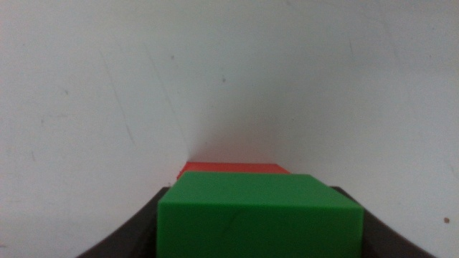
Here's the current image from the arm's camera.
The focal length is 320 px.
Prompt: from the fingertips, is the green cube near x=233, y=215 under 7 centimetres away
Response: Yes

